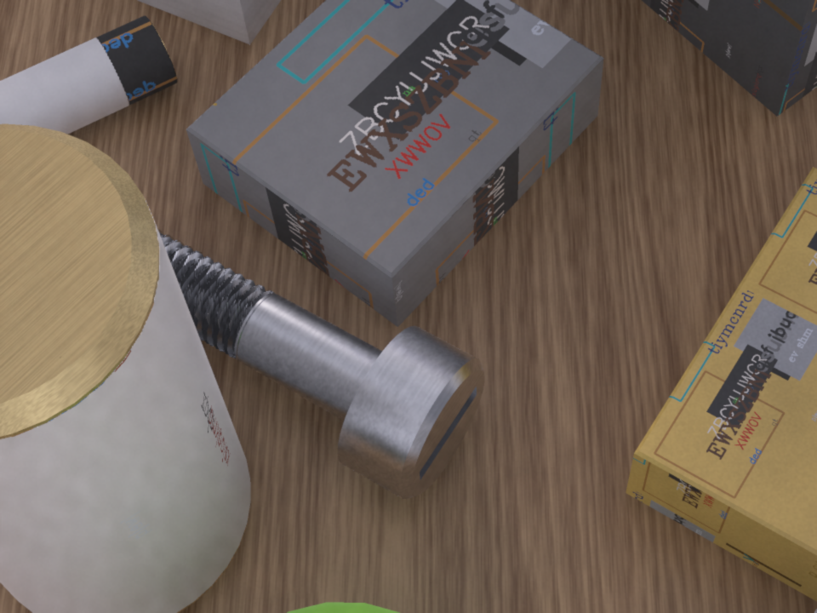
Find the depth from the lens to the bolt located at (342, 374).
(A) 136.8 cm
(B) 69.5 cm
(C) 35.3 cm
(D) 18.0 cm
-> C
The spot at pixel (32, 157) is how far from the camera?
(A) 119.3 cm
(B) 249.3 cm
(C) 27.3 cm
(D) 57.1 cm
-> C
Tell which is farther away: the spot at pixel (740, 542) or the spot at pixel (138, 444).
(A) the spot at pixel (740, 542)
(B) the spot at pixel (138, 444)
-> A
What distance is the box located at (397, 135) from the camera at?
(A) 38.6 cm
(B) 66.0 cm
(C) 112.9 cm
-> A
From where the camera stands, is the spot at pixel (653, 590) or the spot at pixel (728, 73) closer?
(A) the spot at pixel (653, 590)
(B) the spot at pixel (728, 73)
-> A
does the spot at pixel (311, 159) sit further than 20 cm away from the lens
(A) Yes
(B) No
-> A
